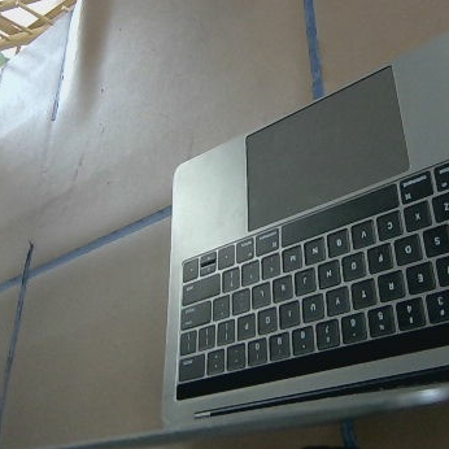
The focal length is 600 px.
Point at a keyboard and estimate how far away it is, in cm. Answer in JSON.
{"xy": [440, 257], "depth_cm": 33.9}
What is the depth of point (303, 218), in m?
0.417
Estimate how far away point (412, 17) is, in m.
0.436
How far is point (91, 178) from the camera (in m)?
0.643
